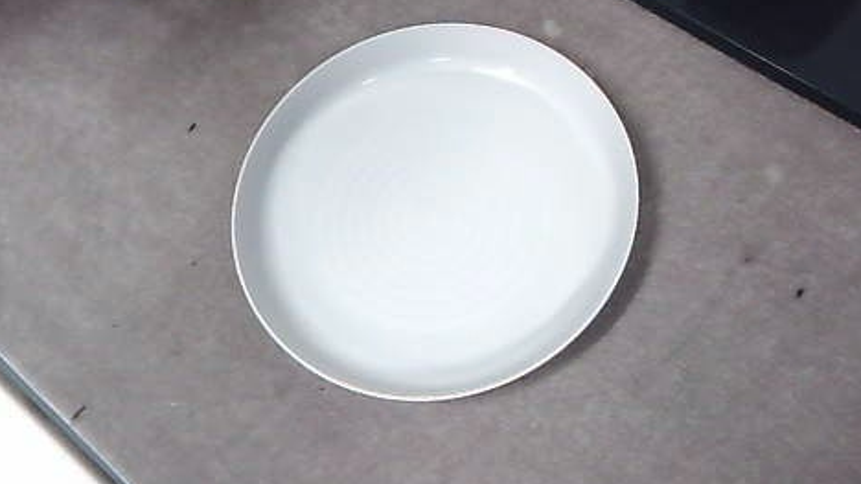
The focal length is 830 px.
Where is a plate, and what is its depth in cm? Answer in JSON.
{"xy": [438, 207], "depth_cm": 39.3}
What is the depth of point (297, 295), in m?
0.39
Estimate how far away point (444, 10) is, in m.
0.43
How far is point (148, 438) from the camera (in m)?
0.40
